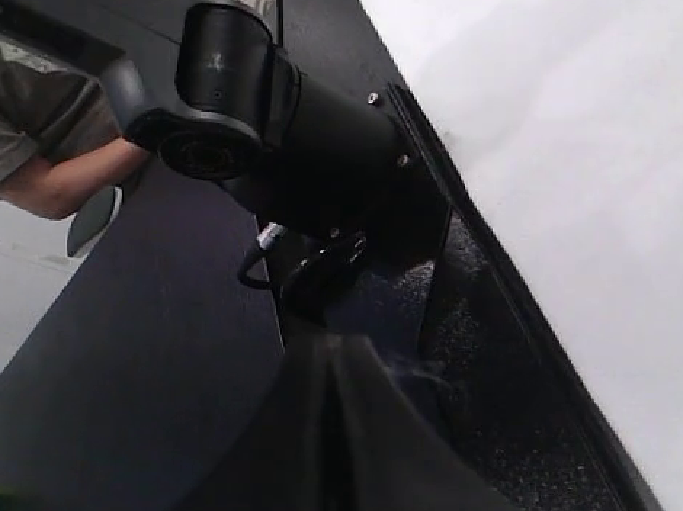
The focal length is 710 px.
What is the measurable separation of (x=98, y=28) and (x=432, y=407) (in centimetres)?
25.8

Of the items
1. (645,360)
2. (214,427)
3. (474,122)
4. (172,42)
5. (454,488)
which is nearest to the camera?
(454,488)

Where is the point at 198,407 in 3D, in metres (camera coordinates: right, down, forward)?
(-0.114, 0.120, 0.577)

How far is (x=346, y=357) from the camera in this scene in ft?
0.360

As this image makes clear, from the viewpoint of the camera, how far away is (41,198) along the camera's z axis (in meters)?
1.182

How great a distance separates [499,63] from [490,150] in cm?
5.8

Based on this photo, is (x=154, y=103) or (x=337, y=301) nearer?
(x=154, y=103)

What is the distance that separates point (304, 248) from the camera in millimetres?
508

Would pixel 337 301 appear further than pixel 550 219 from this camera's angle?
Yes

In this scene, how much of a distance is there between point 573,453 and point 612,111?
0.165 meters

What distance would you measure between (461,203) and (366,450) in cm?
33.9

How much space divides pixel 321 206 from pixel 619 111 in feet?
0.605

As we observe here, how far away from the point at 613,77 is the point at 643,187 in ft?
0.216

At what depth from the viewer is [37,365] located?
90.3 cm

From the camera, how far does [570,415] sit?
325mm

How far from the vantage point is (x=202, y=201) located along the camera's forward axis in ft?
2.245

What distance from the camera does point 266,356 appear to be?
52.4 centimetres

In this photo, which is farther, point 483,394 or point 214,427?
point 214,427

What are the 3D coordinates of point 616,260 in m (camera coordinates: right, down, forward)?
(0.126, 0.002, 0.332)

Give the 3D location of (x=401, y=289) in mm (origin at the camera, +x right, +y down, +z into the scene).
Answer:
(36, 20, 432)

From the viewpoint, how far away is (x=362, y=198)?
45.7 centimetres

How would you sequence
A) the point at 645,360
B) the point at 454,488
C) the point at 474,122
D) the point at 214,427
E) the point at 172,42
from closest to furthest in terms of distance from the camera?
the point at 454,488, the point at 645,360, the point at 172,42, the point at 474,122, the point at 214,427

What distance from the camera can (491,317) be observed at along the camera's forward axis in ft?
1.226
